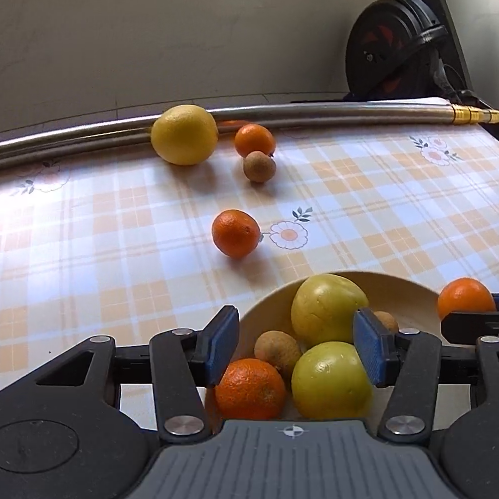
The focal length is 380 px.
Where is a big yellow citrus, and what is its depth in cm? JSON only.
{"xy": [184, 134], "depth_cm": 30.7}
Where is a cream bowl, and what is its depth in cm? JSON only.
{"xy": [407, 289], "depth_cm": 24.9}
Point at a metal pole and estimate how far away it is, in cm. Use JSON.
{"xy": [327, 111], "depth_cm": 42.1}
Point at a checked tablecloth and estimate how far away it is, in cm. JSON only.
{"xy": [76, 238], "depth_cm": 25.7}
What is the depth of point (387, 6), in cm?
111.2
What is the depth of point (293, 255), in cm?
28.6
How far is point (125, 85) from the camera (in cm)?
120.6
